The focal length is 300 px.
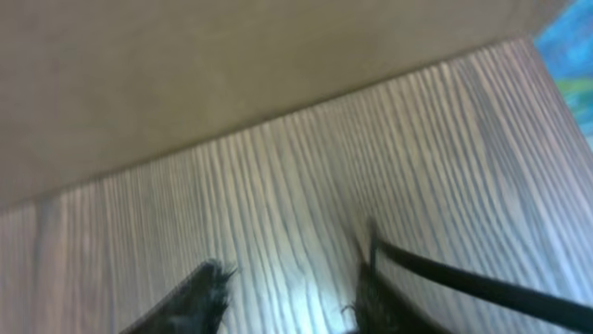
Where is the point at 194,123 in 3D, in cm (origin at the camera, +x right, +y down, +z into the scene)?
(-6.9, -2.9, 20.8)

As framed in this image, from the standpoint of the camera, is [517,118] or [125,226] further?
[125,226]

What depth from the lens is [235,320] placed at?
210 millimetres

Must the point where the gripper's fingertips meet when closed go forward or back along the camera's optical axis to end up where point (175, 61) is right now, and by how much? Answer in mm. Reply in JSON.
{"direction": "forward", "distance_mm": 49}

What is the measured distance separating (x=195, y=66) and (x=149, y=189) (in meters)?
0.138

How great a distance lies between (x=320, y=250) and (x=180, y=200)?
0.117 meters

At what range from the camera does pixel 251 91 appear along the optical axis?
0.614ft

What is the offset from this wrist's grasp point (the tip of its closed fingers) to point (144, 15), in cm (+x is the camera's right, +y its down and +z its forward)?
(-5.7, -9.2, 1.9)

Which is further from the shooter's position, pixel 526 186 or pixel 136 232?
pixel 136 232

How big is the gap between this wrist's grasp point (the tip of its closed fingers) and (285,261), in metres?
0.121

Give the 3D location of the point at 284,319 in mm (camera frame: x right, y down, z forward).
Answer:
(-6, 104, 203)

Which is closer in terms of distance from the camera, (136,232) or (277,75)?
(277,75)

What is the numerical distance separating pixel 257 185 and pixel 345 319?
0.361ft

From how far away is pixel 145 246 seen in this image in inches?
9.33

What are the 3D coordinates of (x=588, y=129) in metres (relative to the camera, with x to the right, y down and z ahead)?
(0.187, -0.023, 0.189)

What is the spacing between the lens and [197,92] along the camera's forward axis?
0.174m

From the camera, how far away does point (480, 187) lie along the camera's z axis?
0.193m

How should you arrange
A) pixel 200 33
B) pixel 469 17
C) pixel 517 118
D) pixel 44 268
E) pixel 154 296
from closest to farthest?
1. pixel 200 33
2. pixel 469 17
3. pixel 517 118
4. pixel 154 296
5. pixel 44 268

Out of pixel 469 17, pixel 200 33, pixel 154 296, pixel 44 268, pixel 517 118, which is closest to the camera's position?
pixel 200 33

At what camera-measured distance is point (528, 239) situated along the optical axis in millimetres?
182

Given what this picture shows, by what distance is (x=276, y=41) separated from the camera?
0.148 m

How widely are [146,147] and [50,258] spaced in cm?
13.8

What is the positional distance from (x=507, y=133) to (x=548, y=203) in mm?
50

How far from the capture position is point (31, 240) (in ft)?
0.860

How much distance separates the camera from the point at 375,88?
0.731 feet

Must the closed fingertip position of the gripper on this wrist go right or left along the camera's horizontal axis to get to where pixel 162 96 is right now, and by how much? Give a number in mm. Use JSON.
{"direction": "left", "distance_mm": 74}

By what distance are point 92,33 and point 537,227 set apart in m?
0.253
